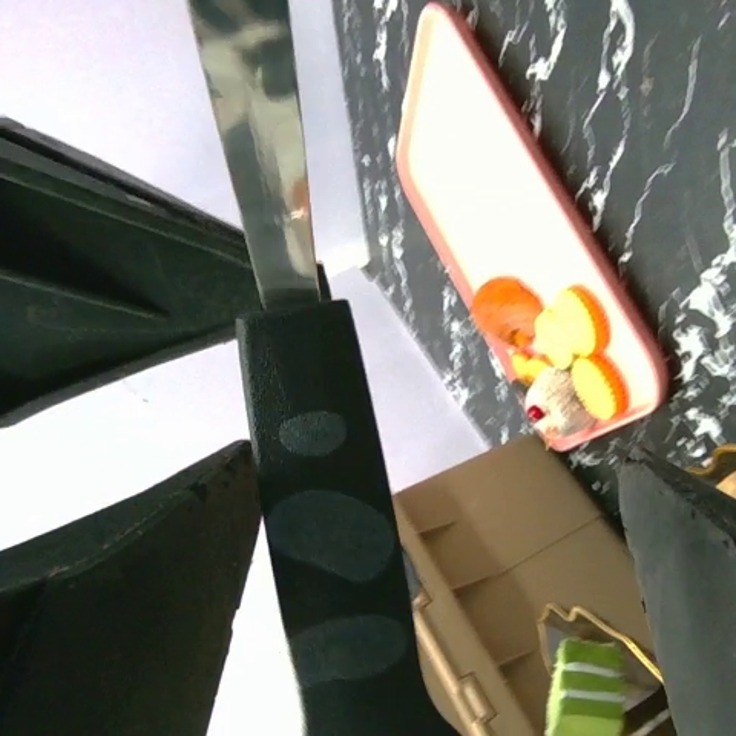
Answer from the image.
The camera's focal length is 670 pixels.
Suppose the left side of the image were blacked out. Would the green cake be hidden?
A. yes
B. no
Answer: B.
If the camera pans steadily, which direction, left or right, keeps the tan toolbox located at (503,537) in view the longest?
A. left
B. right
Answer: B.
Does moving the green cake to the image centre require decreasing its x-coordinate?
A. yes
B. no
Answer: A.
